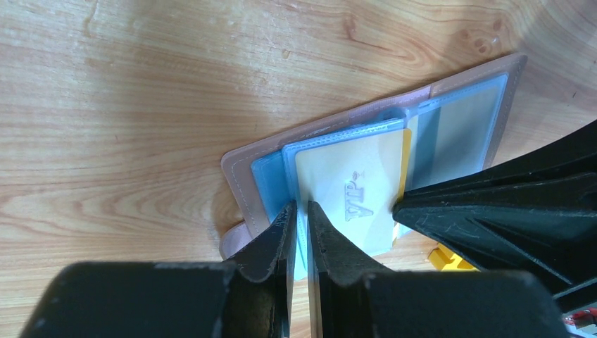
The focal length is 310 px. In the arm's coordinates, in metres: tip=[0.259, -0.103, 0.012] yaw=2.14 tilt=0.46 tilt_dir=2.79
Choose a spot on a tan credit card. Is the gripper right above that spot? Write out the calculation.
Tan credit card: at (351, 172)
Where the gripper would land: (295, 197)
Gap right in the image ≈ 0.025 m
Gap up in the image ≈ 0.016 m
Image right, in the arm's axes = (cos(yaw), sin(yaw)) = (cos(2.14), sin(2.14)) = (-0.539, 0.842)
Image up, in the arm's axes = (-sin(yaw), cos(yaw)) = (-0.842, -0.539)
Move = gap right × image right + gap up × image up = 0.025 × (-0.539, 0.842) + 0.016 × (-0.842, -0.539) = (-0.027, 0.012) m
Goal = tip + move = (0.259, -0.103) + (-0.027, 0.012) = (0.232, -0.091) m
Length of the move = √((-0.027)² + 0.012²) = 0.030 m
Lined up (within 0.02 m)? 0.030 ≥ 0.02, so no
